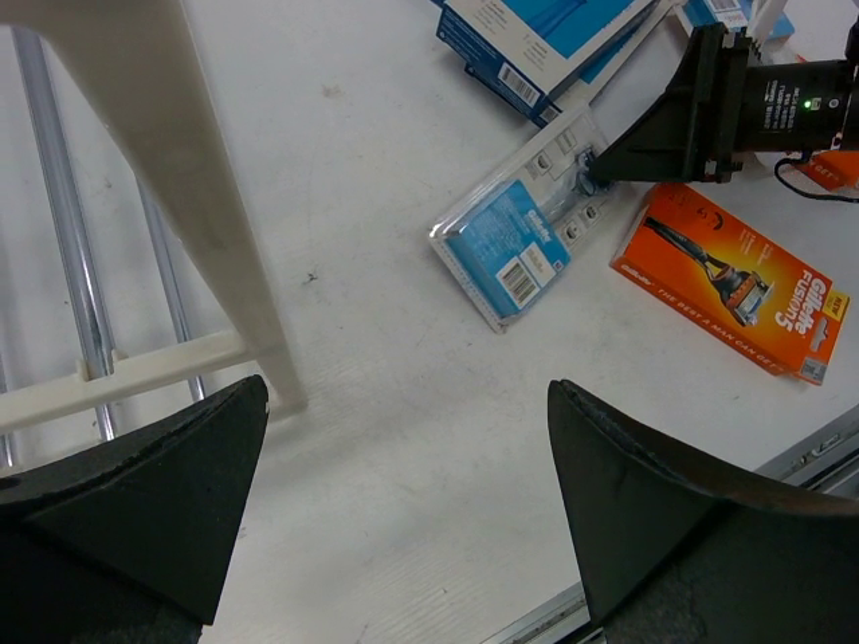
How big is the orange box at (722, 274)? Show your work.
True span ≈ 20.2 cm
Opposite edges: (637, 217), (832, 348)
Apparent span = √((832 − 637)² + (348 − 217)²) = 235 px
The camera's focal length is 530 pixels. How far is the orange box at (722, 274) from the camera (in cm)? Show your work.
Depth = focal length × true span ÷ apparent span = 530 × 20.2 ÷ 235 = 45.6 cm
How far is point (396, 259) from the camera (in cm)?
42.3
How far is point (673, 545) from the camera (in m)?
0.075
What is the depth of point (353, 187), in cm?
43.4
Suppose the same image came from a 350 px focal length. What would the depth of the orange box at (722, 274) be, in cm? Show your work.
Depth = focal length × true span ÷ apparent span = 350 × 20.2 ÷ 235 = 30.1 cm
